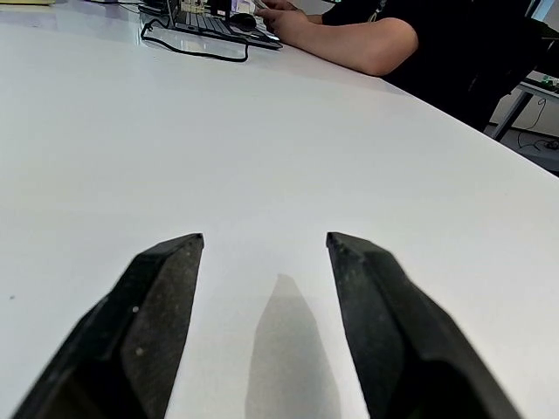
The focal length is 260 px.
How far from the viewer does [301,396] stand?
86mm

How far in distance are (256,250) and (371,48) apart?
2.013 feet

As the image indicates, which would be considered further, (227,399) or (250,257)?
(250,257)

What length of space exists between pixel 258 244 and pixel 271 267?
0.014 meters

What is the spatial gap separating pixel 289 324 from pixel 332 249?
3.3 centimetres

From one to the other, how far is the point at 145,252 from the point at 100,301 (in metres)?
0.018

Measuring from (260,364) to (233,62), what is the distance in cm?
38.7

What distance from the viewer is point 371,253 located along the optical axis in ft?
0.241

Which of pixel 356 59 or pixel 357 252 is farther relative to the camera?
pixel 356 59

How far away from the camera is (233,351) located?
0.092 meters

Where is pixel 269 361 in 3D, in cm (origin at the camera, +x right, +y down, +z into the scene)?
(-0.1, 4.8, 9.2)

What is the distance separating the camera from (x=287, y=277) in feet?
0.385

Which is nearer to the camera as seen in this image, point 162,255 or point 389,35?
point 162,255

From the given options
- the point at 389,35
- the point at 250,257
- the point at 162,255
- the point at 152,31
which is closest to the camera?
the point at 162,255

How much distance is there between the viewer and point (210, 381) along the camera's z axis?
0.083 meters

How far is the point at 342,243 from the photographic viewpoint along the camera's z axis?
0.090m

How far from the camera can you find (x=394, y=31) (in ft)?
1.747

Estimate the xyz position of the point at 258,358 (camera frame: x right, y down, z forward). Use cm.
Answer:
(-0.5, 4.6, 9.2)

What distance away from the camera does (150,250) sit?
0.077 metres

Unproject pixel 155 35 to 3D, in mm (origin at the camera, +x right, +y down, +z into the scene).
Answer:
(-168, -275, 384)

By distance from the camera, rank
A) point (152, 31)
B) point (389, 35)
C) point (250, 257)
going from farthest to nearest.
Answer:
point (389, 35) → point (152, 31) → point (250, 257)

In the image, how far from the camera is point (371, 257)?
7.2cm
